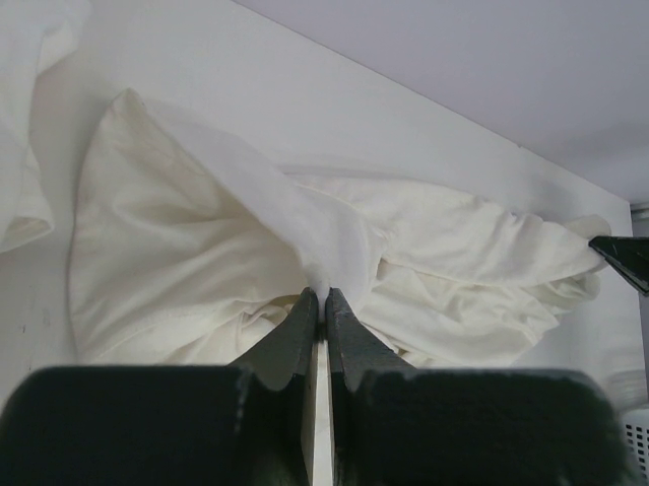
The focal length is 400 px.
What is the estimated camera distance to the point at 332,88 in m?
0.36

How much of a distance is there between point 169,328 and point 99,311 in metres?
0.04

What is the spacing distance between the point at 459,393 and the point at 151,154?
24.2 cm

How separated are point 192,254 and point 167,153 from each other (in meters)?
0.06

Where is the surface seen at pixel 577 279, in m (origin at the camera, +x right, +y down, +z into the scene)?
(0.317, 0.046, 0.492)

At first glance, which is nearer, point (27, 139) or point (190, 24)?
point (27, 139)

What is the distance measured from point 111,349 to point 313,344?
0.17m

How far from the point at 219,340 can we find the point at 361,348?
0.581ft

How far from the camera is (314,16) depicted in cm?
32.5

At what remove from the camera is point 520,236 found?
1.545ft

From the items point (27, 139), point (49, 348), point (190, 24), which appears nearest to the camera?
point (27, 139)

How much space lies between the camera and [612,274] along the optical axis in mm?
672

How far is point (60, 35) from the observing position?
0.19 meters

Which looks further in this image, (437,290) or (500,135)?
(500,135)

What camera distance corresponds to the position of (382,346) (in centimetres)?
9.0

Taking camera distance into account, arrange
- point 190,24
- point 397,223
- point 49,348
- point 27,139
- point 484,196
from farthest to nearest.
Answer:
point 484,196 > point 397,223 > point 190,24 > point 49,348 > point 27,139

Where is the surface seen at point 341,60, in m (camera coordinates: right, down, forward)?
(0.016, -0.169, 0.369)

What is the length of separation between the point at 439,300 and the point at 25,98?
1.154ft

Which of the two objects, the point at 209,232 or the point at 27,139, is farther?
the point at 209,232

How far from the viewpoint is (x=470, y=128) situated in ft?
1.56

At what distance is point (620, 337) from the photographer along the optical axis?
658 mm

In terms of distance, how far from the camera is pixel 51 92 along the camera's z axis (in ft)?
0.76

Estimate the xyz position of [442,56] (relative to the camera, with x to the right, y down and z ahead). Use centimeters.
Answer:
(10.8, -17.2, 36.7)
